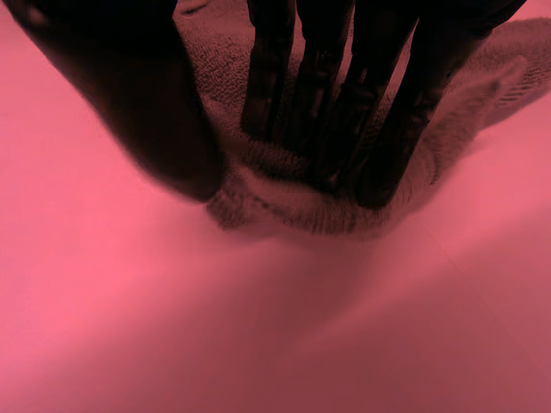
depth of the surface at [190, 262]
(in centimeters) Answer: 14.9
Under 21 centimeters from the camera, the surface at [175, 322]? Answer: yep
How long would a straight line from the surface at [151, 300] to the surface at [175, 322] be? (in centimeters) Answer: 1.4
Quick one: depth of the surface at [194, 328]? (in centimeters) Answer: 13.8
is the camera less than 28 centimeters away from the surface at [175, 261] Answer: yep
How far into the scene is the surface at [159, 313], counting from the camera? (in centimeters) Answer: 14.0
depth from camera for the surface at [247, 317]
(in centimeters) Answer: 14.1
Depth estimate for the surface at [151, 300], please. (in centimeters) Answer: 14.2
